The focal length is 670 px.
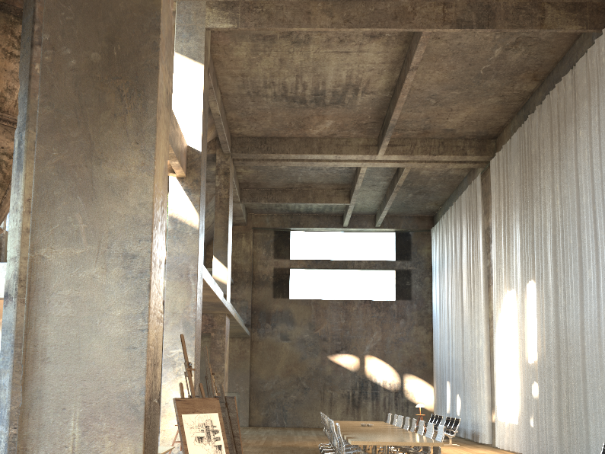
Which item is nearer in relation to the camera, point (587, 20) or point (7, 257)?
point (7, 257)

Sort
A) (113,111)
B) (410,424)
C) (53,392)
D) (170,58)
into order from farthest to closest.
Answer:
(410,424)
(170,58)
(113,111)
(53,392)

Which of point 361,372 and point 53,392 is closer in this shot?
point 53,392

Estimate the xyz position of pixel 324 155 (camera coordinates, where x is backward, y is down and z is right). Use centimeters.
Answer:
(-2108, -218, 67)

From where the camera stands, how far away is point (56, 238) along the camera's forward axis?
5.86 metres

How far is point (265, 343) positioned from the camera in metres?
29.0

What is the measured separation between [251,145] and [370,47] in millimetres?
6277

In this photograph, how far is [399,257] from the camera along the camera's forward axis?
98.4ft

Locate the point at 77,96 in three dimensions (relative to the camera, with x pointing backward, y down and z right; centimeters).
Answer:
(-617, -117, -204)

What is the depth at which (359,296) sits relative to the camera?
189ft

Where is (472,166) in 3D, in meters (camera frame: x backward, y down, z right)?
(-22.01, -1.89, 5.44)

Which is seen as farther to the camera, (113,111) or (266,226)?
(266,226)

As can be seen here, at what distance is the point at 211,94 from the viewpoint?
17.0m

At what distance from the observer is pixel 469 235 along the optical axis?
23106 millimetres

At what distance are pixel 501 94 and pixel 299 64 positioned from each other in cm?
553

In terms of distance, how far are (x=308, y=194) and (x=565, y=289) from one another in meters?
13.0

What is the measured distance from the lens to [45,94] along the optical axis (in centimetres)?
617

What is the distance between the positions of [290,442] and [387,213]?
12.8 m

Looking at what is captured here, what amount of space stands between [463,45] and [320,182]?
1048cm

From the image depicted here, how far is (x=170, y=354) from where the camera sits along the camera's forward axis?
1235 centimetres

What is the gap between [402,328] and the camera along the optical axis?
29.2m

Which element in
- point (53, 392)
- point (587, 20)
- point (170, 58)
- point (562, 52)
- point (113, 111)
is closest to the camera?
point (53, 392)

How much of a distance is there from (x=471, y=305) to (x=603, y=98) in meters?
10.2
